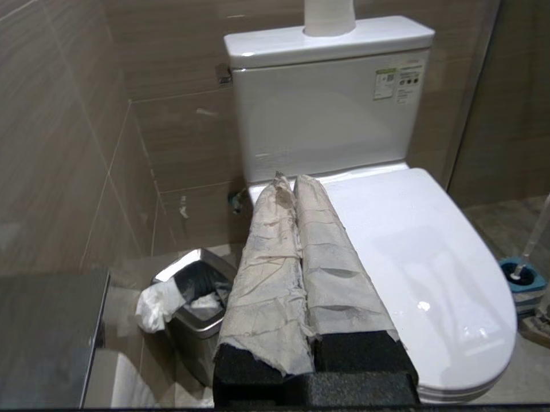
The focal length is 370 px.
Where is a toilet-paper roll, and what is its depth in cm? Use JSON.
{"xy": [322, 16], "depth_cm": 75.7}
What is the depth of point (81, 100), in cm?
63.7
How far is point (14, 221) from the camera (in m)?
0.39
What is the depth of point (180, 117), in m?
1.06
